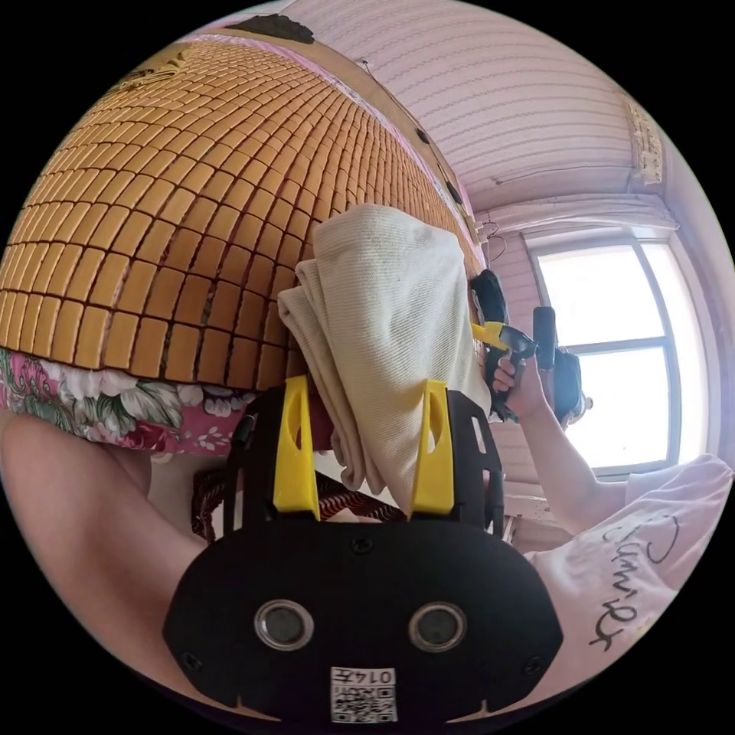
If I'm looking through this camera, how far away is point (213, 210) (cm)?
11.5 cm or so.

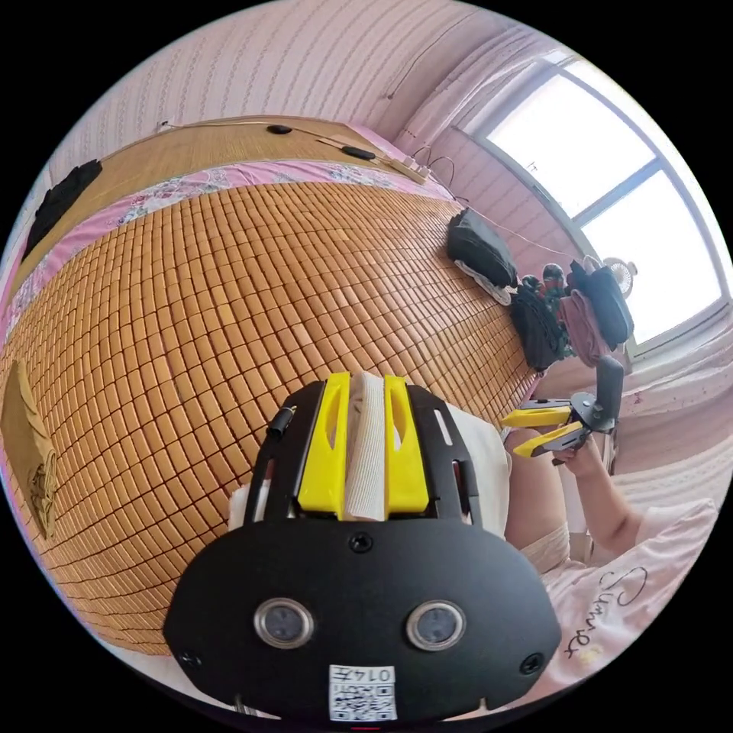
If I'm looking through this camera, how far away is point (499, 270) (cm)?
50.5 cm or so.

